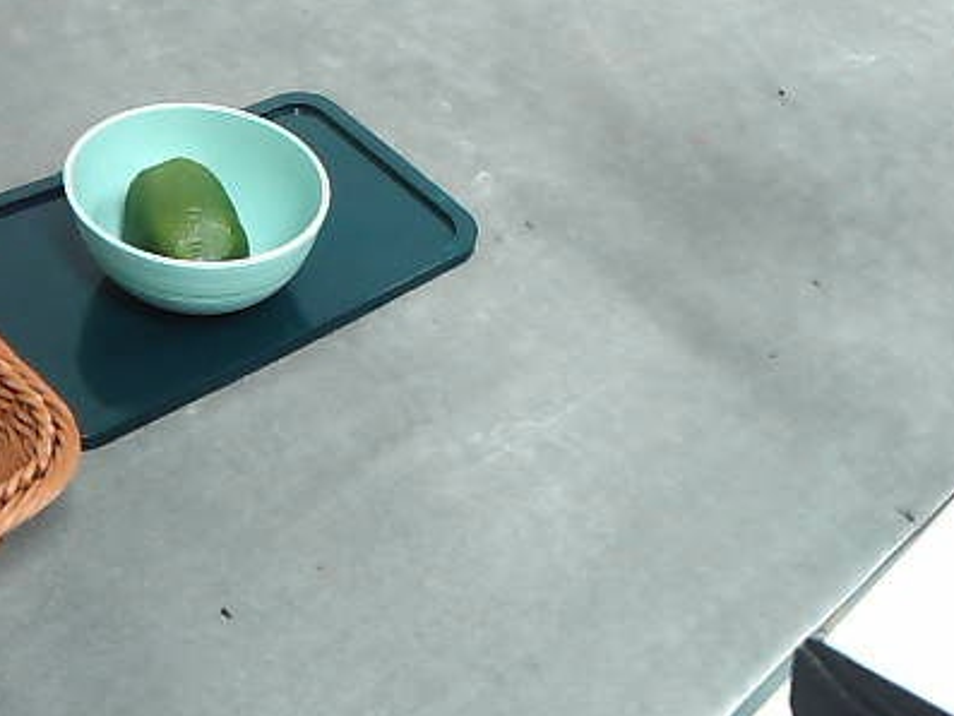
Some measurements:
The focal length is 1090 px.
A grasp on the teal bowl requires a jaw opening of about 4.7 in.
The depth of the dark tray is 19.8 in.
